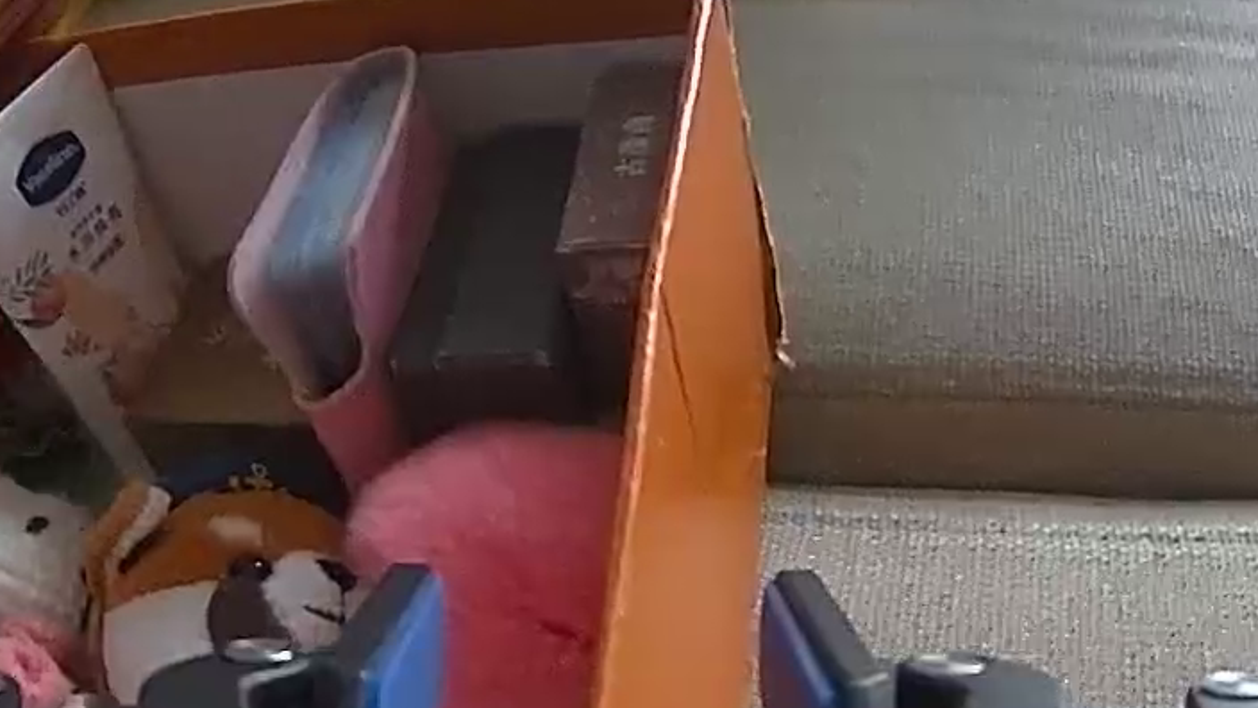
1. To avoid crossing, the arm entering from the image's left edge should take which object, the pink pompom or the plush dog? Format: JSON
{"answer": "the plush dog"}
2. Wedging a spacer between the pink pompom and the plush dog, should it be placed just right or left of the plush dog in the image? Format: JSON
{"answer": "right"}
3. If you rotated this photo by 180 degrees, would the pink pompom be the lower of the two, compared with the white lotion tube? Format: JSON
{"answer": "no"}
